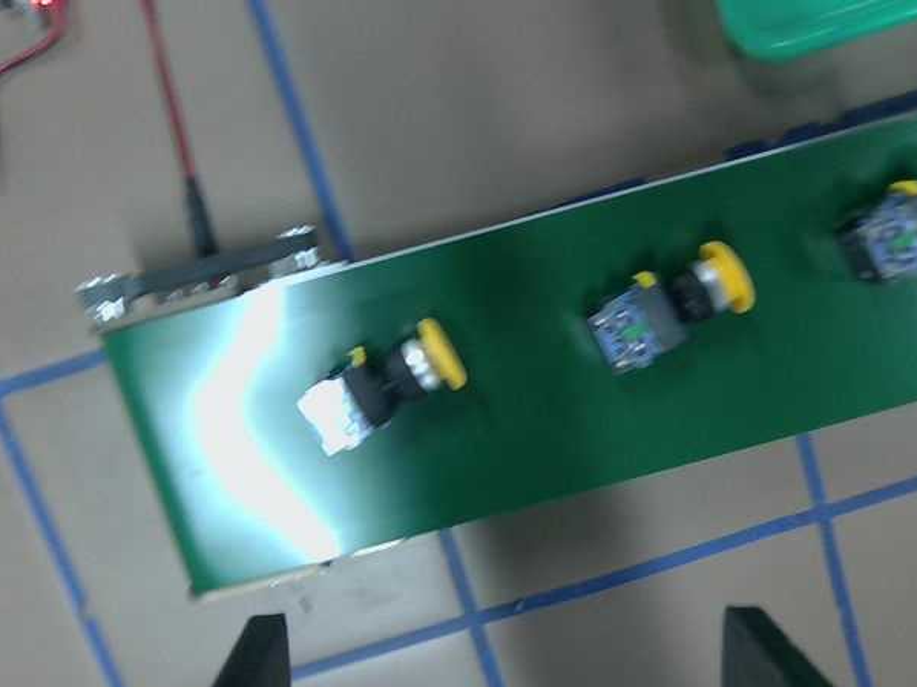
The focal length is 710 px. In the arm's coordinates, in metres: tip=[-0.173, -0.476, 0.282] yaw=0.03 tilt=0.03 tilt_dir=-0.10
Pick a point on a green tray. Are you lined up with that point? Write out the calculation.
Green tray: pixel (769, 29)
Going straight down, the gripper lands at: (457, 431)
Offset right in the image ≈ 0.186 m
Offset up in the image ≈ 0.219 m
Image right, in the arm's axes = (cos(yaw), sin(yaw)) = (cos(0.03), sin(0.03)) = (1.000, 0.030)
Image up, in the arm's axes = (-sin(yaw), cos(yaw)) = (-0.030, 1.000)
Move = offset right × image right + offset up × image up = 0.186 × (1.000, 0.030) + 0.219 × (-0.030, 1.000) = (0.179, 0.225) m
Target = tip + move = (-0.173, -0.476) + (0.179, 0.225) = (0.006, -0.251) m
Distance to move = √(0.179² + 0.225²) = 0.288 m
Lined up (within 0.02 m)? 0.288 ≥ 0.02, so no
